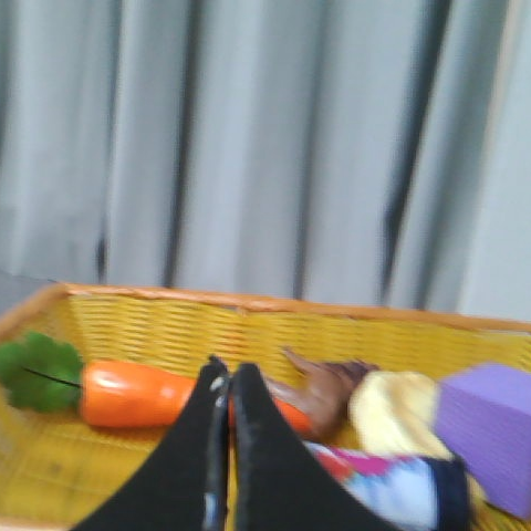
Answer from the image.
Is the width of the green leaf larger than 9 centimetres? Yes or no?
Answer: no
State whether the green leaf lies to the right or left of the purple block at (508, 419) as seen in the image.
Answer: left
